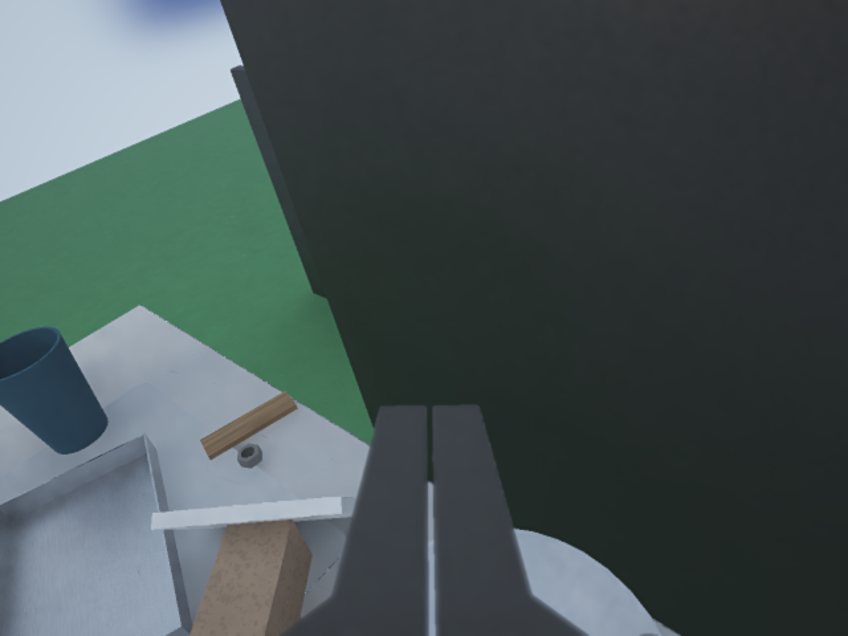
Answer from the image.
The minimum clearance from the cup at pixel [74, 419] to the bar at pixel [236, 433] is 12.4 centimeters.
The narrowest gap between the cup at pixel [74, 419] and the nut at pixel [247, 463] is 17.4 centimeters.
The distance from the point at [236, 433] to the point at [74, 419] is 16.3 centimeters.
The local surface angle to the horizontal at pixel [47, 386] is 84 deg.
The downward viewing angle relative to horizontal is 36 deg.
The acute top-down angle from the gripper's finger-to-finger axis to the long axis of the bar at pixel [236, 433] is 35 deg.
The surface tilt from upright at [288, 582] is 0 deg.
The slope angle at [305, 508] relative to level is 33 deg.
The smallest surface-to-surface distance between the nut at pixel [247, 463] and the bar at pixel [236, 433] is 1.8 centimeters.
